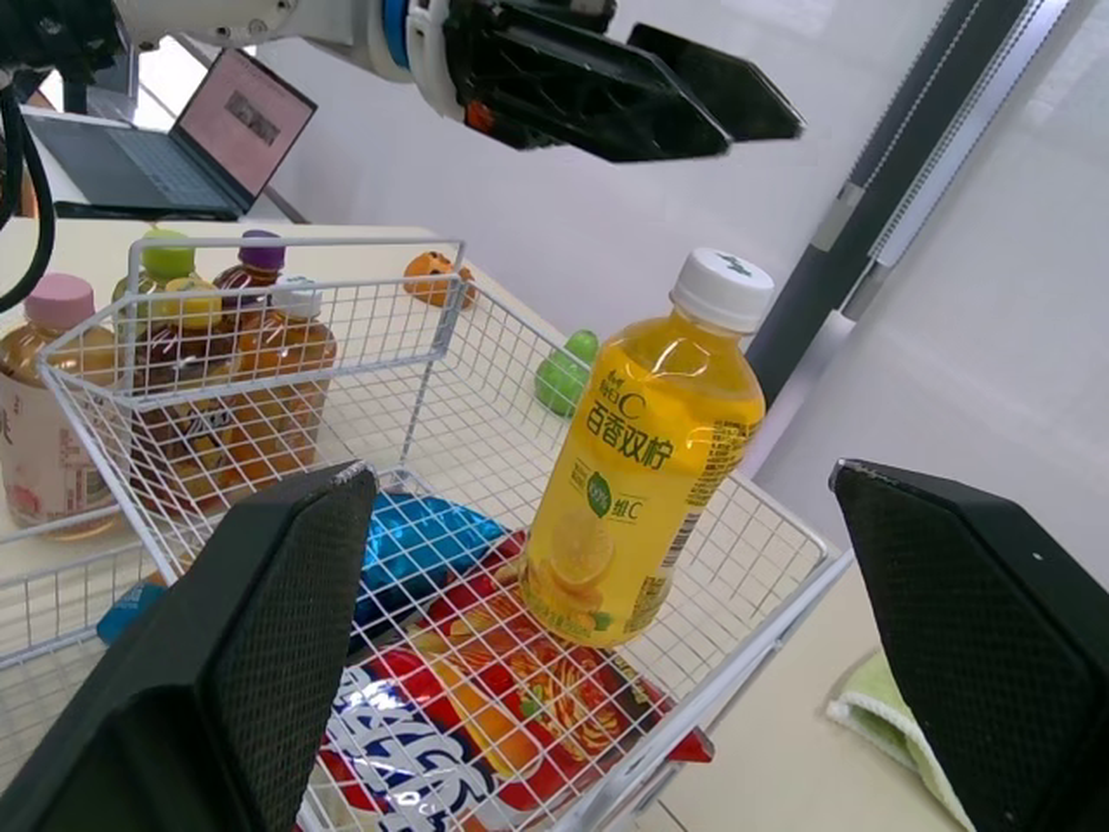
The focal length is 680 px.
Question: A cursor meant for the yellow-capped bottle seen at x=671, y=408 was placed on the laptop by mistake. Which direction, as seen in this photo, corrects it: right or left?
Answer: right

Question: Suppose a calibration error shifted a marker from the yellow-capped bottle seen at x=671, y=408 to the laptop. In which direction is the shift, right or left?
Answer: left

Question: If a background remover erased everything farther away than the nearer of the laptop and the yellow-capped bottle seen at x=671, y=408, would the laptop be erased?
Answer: yes

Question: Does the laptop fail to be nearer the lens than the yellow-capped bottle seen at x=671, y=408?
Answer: yes

